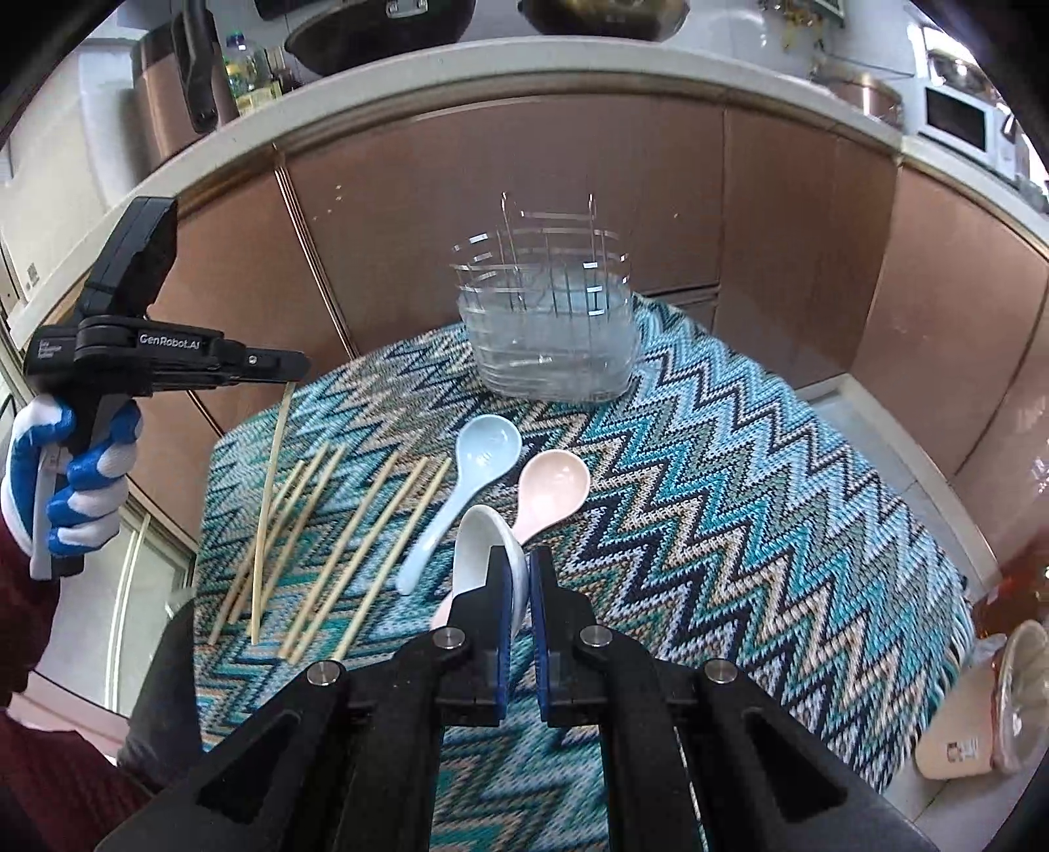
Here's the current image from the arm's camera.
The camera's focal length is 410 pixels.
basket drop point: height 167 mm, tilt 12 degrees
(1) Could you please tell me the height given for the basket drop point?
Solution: 167 mm
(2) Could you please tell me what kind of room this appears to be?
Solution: A kitchen
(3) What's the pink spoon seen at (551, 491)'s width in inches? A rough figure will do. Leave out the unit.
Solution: 2
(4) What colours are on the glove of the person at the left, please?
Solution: Blue and white
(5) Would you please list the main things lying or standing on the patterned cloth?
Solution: There are several chopsticks, a few spoons, and a clear container with a wire rack.
